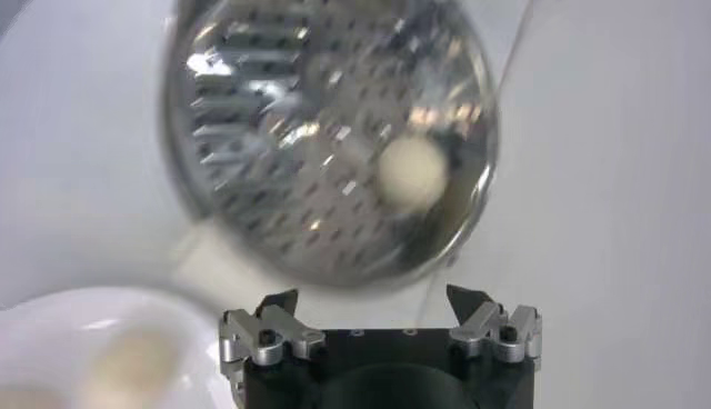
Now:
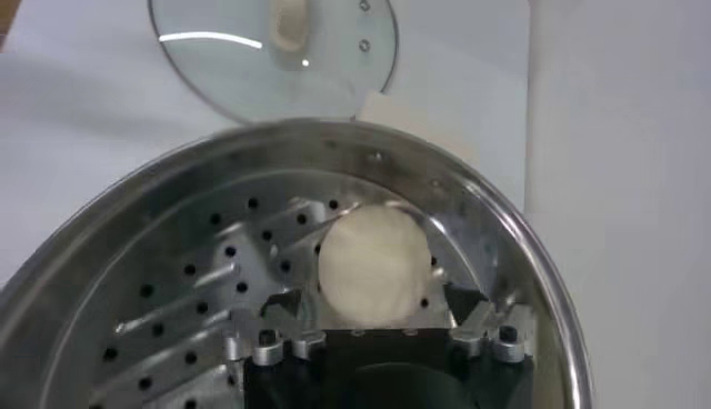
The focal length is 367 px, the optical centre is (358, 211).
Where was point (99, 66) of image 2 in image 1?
out of view
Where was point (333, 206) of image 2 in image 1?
[371, 28]
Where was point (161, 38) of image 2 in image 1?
out of view
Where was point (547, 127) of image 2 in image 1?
[515, 84]
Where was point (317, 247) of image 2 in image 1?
[355, 46]
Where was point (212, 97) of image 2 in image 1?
out of view
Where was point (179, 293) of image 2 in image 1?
[271, 26]
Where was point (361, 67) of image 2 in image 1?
out of view
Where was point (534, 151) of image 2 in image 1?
[501, 99]
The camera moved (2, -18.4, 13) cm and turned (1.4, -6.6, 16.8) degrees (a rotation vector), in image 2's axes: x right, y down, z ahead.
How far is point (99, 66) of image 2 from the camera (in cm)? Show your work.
Same point in image 1: out of view, so can't triangulate
Depth ≈ 35.7 cm
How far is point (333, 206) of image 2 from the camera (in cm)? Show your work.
Same point in image 1: (371, 28)
Lens distortion: small
Without the rotation = (371, 28) rotated by (-1.4, 6.6, -16.8) degrees = (361, 36)
Shift in y = 36 − 206 = -170 px
Pixels from centre = 36 − 211 = -175 px
Depth = (focal length × move down − pixels from centre × move ahead) / shift = (367 × (-18.4) − (-175) × 13) / (-170) = (-6752.8 − (-2275)) / (-170) = -4477.8 / (-170) = 26.3 cm
